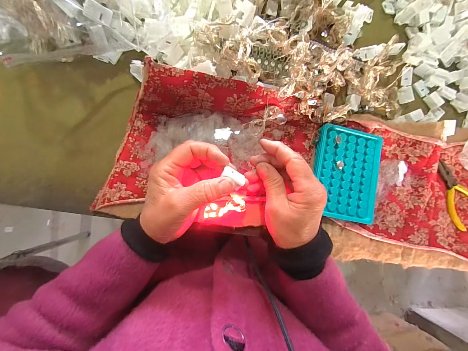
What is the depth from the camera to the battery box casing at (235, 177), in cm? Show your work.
Edge pixels: (223, 170), (246, 181)
True span parallel to the image plane ≈ 2.9 cm
Span in the image = sqrt((246 - 223)^2 + (181 - 170)^2) = 25 px
Focal length ≈ 210 px
Distance = focal length * true span / span in the image = 210 * 2.9 / 25 = 24.4 cm
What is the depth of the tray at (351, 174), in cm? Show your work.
Edge pixels: (347, 127), (347, 221)
True span parallel to the image plane ≈ 14.0 cm
Span in the image = 221 - 127 = 94 px
Distance = focal length * true span / span in the image = 210 * 14.0 / 94 = 31.3 cm
